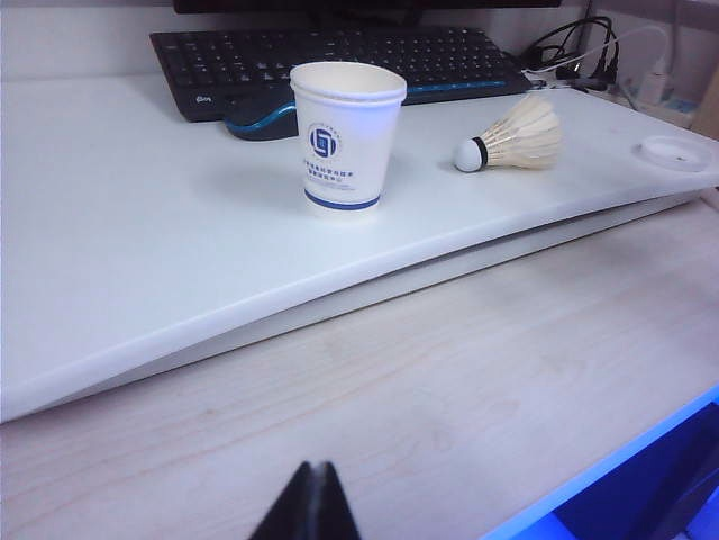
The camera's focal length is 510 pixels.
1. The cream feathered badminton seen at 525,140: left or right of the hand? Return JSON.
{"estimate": "right"}
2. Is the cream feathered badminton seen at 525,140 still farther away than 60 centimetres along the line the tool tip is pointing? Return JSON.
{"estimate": false}
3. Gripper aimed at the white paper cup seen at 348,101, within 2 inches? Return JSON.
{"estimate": true}
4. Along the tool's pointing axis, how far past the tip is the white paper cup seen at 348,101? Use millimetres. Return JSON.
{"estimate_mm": 235}
